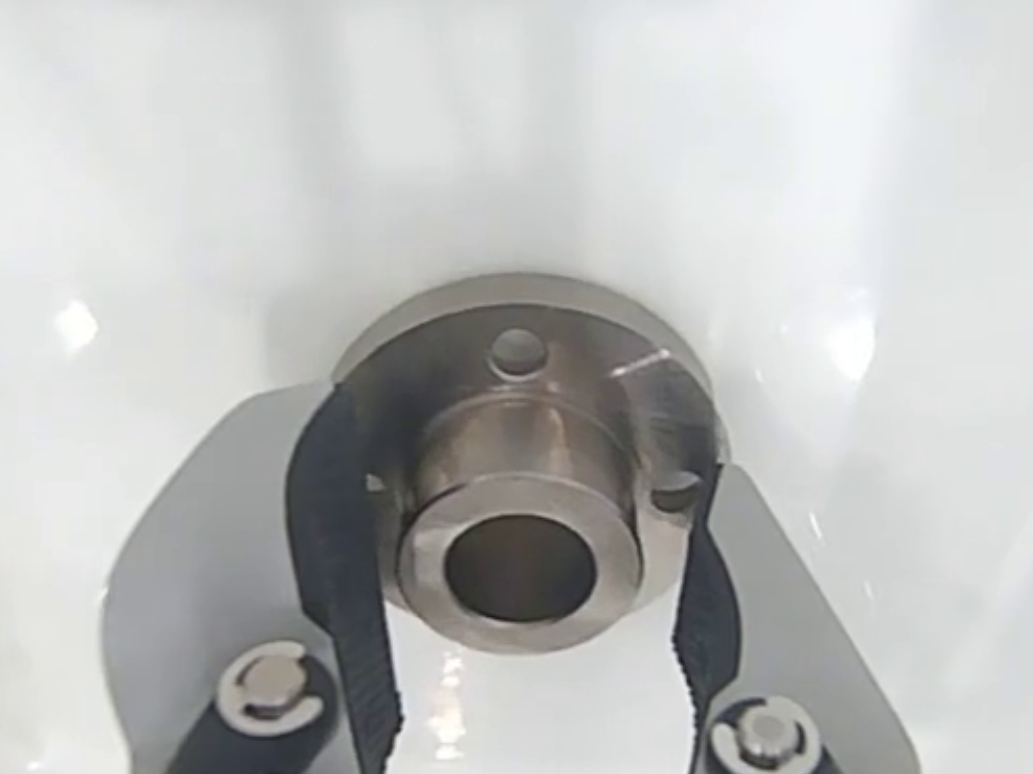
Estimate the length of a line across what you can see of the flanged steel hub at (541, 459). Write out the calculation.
True size ≈ 5.0 cm
Opposite edges: (499, 277), (584, 641)
Apparent size = √((584 - 499)² + (641 - 277)²) = 374 px
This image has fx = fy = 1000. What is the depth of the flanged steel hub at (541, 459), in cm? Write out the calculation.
Distance from the camera = focal length × true size / apparent size = 1000 × 5.0 / 374 = 13.4 cm
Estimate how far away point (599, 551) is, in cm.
12.9
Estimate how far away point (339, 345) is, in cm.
12.8
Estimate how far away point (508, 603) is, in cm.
13.5
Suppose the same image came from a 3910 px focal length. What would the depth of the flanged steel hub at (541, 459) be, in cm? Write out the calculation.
Distance from the camera = focal length × true size / apparent size = 3910 × 5.0 / 374 = 52.3 cm
